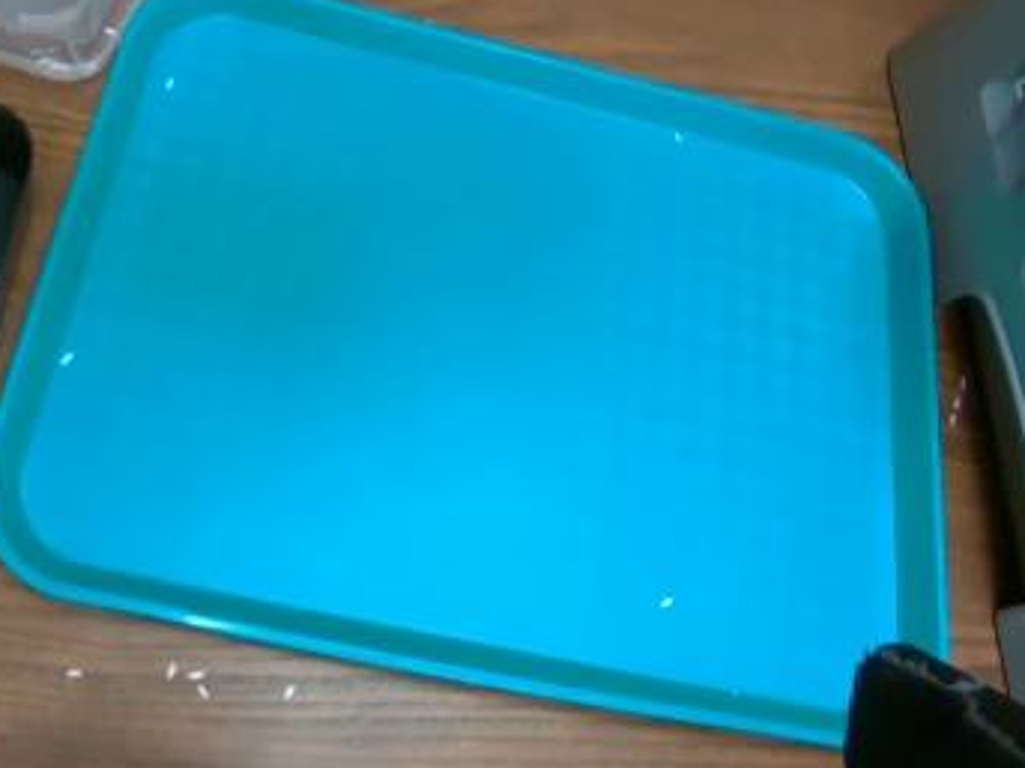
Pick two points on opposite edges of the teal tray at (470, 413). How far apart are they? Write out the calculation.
True size ≈ 41.0 cm
Opposite edges: (45, 265), (939, 455)
Apparent size = √((939 - 45)² + (455 - 265)²) = 914 px
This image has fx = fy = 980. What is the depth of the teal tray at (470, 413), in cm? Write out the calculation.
Distance = focal length × true size / apparent size = 980 × 41.0 / 914 = 44.0 cm
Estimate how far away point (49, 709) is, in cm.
35.9
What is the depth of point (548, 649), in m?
0.397
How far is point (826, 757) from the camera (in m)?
0.403
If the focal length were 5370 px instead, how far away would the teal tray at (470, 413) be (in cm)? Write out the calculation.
Distance = focal length × true size / apparent size = 5370 × 41.0 / 914 = 240.9 cm
